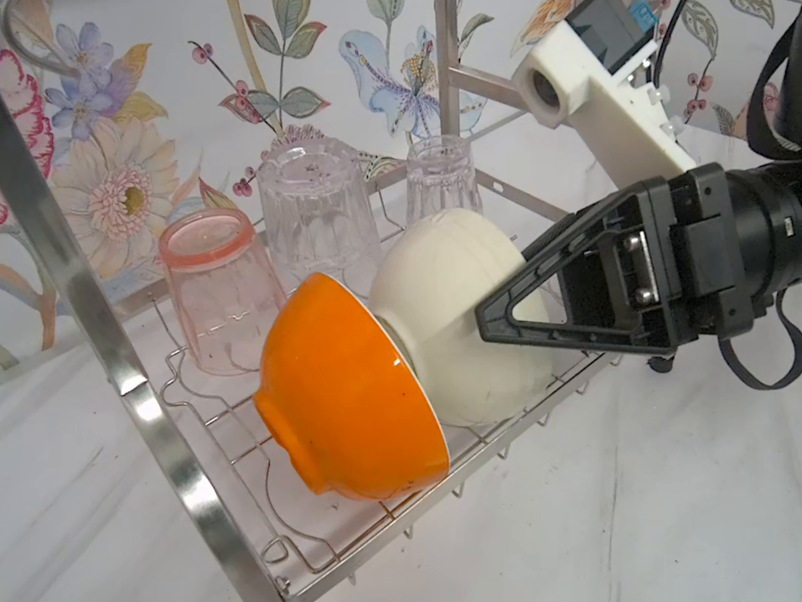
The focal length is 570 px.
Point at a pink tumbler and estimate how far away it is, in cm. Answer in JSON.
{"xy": [213, 301], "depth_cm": 33.9}
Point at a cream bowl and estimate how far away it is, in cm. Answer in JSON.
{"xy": [446, 292], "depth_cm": 27.3}
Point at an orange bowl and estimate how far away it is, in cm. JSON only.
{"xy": [341, 397], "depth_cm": 24.3}
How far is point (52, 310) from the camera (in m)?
0.510
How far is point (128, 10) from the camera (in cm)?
45.7
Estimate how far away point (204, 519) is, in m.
0.201
